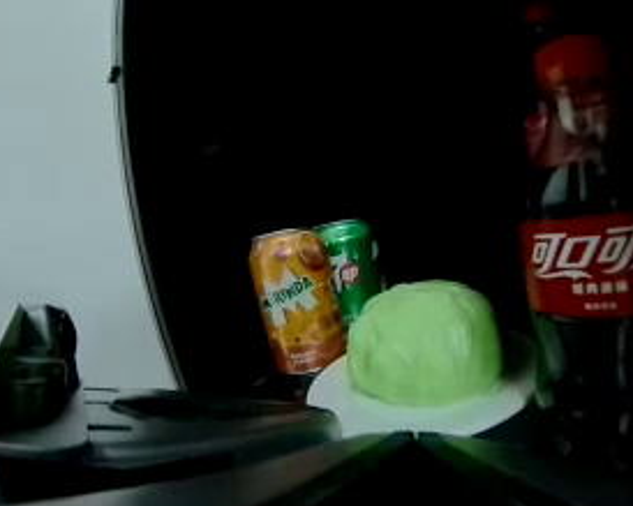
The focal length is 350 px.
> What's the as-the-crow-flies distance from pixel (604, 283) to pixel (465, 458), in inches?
2.7 in
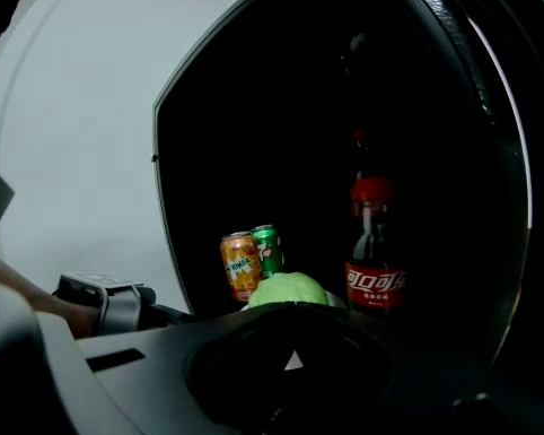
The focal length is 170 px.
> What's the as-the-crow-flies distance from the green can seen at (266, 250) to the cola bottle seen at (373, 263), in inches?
8.9 in
